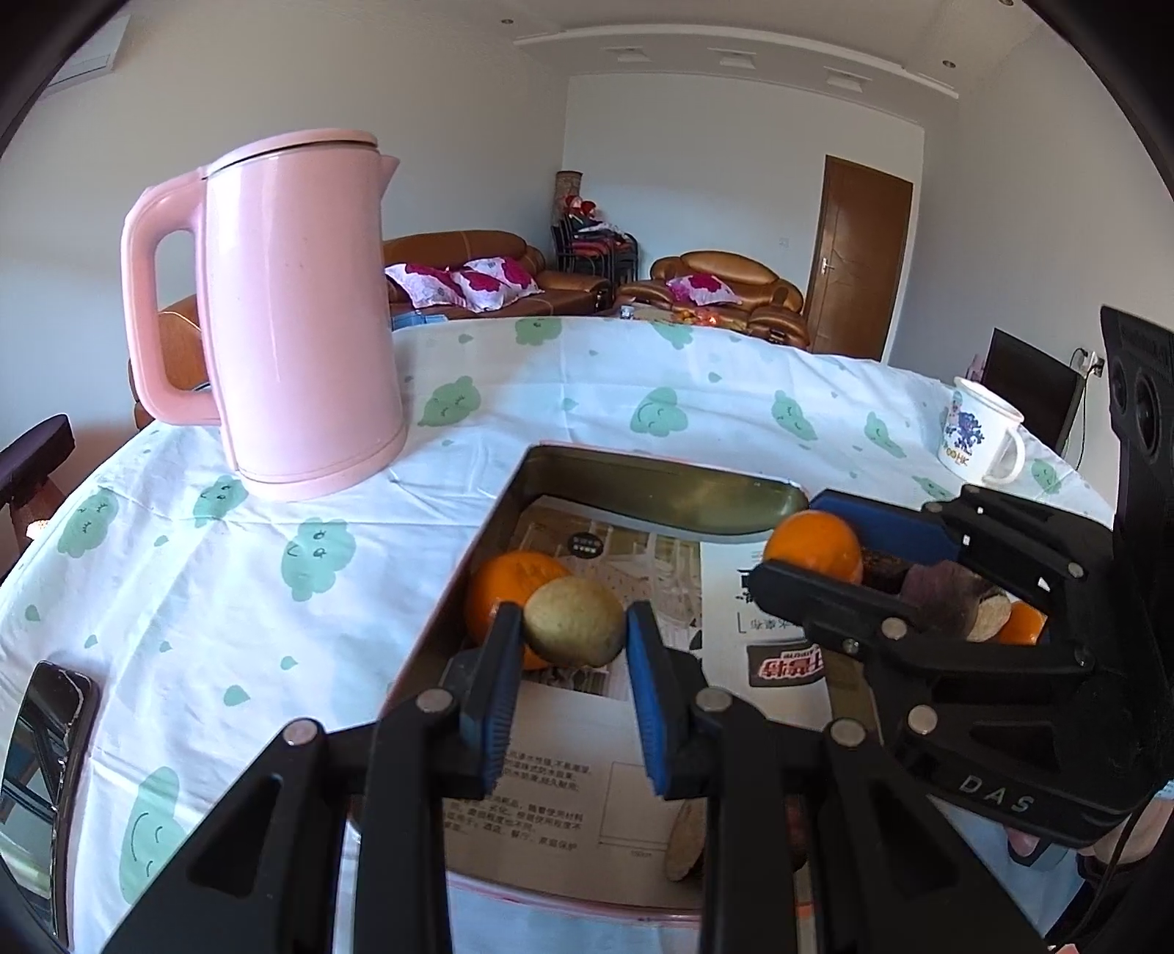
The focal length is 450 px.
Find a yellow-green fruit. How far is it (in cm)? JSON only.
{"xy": [572, 617], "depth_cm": 10.7}
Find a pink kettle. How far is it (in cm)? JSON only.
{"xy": [283, 216], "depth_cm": 17.2}
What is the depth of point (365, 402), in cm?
26.5
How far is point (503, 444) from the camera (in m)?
0.317
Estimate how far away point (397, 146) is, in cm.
206.8
